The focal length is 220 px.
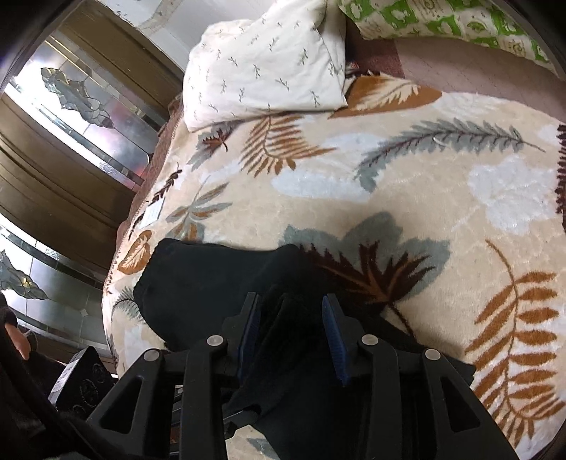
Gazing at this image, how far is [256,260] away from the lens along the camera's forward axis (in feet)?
0.645

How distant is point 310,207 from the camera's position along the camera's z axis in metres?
0.216

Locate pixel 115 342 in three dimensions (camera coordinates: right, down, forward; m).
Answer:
(-0.356, 0.204, 0.306)

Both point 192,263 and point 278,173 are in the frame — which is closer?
point 192,263

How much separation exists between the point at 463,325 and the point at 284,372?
5.31 inches

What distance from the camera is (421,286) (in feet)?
0.453

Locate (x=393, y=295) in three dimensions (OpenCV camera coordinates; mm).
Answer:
(78, 39, 146)

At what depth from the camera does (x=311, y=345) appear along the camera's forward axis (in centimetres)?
14.0

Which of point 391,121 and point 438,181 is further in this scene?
point 391,121

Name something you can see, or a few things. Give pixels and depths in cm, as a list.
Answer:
- small pale tag [153, 213]: 41.2 cm

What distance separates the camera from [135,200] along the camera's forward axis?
0.514 m

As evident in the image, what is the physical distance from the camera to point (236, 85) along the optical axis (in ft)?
0.913

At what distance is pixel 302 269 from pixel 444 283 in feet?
0.371

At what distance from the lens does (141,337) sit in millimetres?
258

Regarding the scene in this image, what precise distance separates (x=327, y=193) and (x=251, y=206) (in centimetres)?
9.5

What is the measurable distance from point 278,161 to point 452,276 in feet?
0.777

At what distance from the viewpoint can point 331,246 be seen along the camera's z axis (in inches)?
7.41

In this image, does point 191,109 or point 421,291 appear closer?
point 421,291
